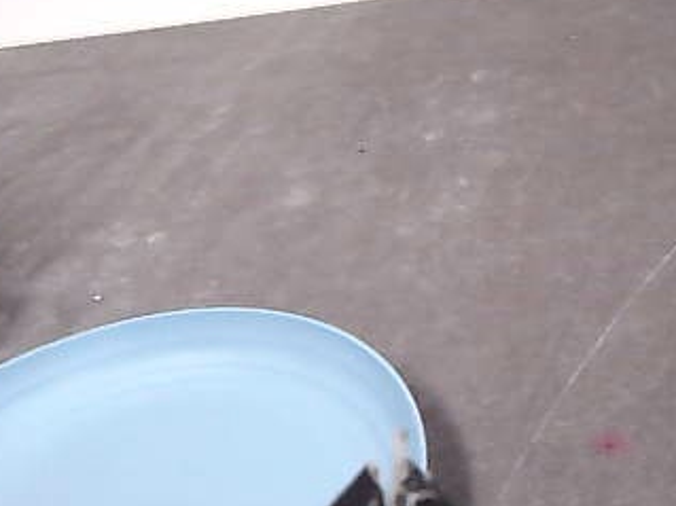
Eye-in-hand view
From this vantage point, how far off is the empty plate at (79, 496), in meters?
0.321 m
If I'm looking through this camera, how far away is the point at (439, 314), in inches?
14.8 in
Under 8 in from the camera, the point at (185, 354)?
nope
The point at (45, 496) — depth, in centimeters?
32.3 cm
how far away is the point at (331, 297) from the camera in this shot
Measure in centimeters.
40.5 cm
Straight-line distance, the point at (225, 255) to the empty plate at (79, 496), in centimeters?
16.1 cm
